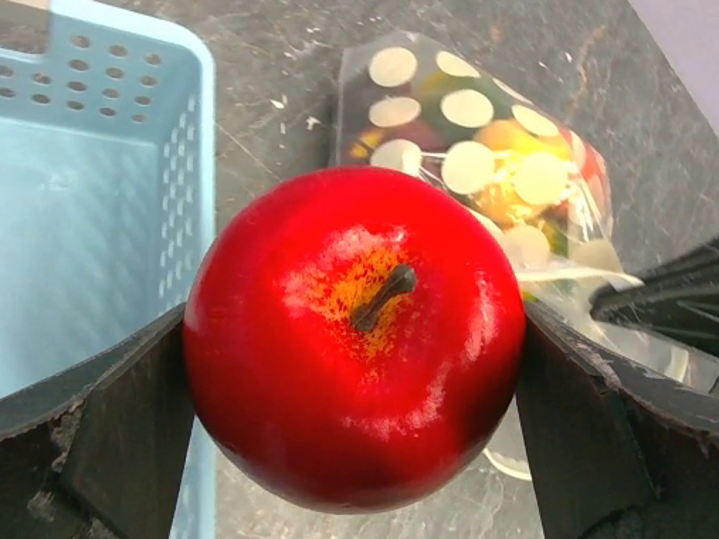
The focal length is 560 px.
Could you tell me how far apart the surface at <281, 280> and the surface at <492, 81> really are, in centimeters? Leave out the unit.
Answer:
26.8
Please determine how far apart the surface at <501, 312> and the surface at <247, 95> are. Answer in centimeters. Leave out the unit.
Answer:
27.5
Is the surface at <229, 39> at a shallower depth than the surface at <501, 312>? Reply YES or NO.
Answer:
NO
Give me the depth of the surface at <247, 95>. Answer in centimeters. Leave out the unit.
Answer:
34.2
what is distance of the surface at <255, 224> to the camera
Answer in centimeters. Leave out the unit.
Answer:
11.5
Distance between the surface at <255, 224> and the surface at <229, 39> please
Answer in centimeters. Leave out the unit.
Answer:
27.8
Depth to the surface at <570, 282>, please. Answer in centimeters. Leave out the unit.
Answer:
27.5
